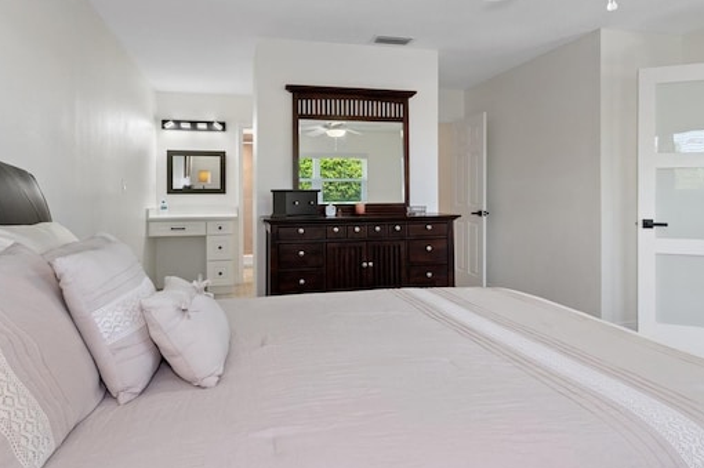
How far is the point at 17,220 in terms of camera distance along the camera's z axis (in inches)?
62.0

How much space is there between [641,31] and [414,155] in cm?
206

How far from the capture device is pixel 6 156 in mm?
1948

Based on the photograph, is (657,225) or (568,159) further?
(568,159)

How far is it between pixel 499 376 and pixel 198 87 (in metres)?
5.34

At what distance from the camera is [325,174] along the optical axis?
3.92 m

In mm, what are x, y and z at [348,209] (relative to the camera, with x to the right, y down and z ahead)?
(-27, -218, 3970)

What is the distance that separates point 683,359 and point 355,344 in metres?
0.85

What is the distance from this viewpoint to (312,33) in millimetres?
3660

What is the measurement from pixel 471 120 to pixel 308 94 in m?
2.29

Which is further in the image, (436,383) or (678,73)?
(678,73)

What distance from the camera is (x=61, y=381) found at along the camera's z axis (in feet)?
2.75

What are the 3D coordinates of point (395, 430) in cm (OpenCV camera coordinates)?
(8, 35, 84)

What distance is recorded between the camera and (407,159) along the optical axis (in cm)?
405

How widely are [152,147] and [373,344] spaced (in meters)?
5.00

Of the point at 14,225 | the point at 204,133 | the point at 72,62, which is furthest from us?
the point at 204,133

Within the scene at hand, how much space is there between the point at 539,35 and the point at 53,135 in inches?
141

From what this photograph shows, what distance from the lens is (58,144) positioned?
2.54 metres

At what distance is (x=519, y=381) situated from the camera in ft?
3.40

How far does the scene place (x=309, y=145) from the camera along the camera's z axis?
3898 mm

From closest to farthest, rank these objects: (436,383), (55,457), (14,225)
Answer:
(55,457) → (436,383) → (14,225)

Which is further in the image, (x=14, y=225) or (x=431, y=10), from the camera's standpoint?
(x=431, y=10)

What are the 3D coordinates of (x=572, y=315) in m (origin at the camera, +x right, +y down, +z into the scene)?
(0.78, 0.29, 1.64)
